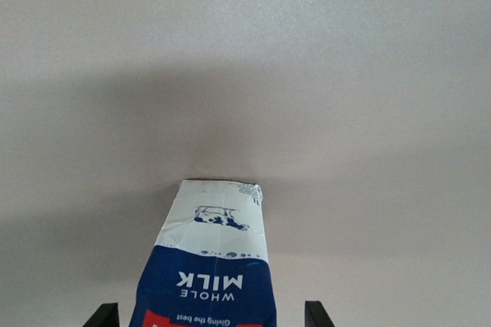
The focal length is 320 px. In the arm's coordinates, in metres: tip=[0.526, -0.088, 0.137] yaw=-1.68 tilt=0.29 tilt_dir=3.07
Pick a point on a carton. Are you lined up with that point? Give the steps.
Carton: at (206, 272)
Where the gripper would land: (217, 196)
Offset right in the image ≈ -0.003 m
Offset up in the image ≈ 0.015 m (measured parallel to the ground, though from here the point appears below the landing spot)
Image right, in the arm's axes = (cos(yaw), sin(yaw)) = (cos(-1.68), sin(-1.68)) = (-0.109, -0.994)
Image up, in the arm's axes = (-sin(yaw), cos(yaw)) = (0.994, -0.109)
Move = offset right · image right + offset up · image up = -0.003 · (-0.109, -0.994) + 0.015 · (0.994, -0.109) = (0.015, 0.001) m
Target = tip + move = (0.526, -0.088) + (0.015, 0.001) = (0.541, -0.087) m
Distance to move = √(0.015² + 0.001²) = 0.015 m
Lined up (within 0.02 m)? 0.015 < 0.02, so yes
